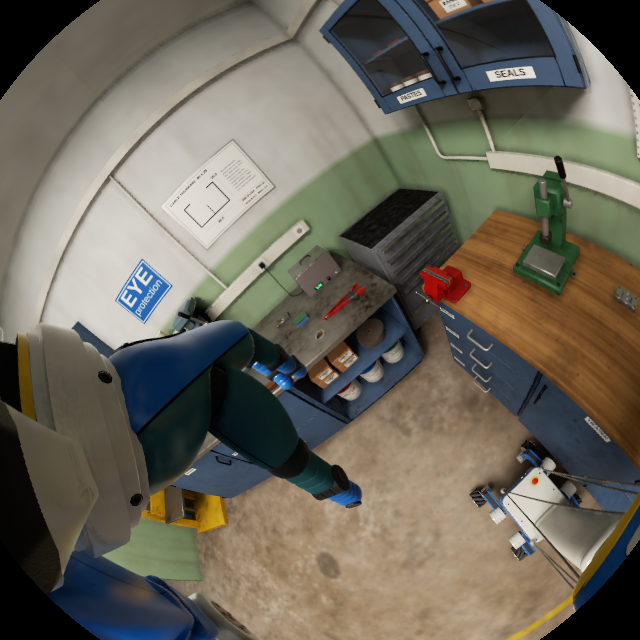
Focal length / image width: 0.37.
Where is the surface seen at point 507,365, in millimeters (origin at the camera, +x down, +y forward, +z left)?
(192, 754, -793)

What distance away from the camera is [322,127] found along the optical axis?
47.36 inches

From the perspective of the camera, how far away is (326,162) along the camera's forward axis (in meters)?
1.346

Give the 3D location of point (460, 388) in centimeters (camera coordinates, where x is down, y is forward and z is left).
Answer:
(48.1, 139.0, -98.6)

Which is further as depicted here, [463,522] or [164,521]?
[164,521]

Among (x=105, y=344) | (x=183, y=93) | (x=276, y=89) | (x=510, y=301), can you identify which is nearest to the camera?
(x=510, y=301)

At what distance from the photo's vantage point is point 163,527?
148.4cm

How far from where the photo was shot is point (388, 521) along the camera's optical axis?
1085mm

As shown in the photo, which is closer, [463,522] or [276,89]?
[463,522]

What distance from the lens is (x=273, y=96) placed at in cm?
98.7

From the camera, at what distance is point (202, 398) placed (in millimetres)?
64

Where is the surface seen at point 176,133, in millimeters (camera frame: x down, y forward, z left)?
(-1133, 906, 872)

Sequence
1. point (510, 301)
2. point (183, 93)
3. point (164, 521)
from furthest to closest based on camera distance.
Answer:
point (164, 521), point (183, 93), point (510, 301)

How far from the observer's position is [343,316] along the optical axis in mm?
1215

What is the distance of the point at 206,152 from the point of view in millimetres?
1051

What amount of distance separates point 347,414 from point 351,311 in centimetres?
92.0

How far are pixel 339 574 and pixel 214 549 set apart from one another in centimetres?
156.4

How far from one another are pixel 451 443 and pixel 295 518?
1.350 m

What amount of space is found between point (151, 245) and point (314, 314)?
1.168m

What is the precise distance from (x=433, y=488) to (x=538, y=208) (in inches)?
61.31

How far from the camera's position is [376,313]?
65.12 inches

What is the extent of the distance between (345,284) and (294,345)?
0.467 meters

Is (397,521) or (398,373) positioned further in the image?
(398,373)
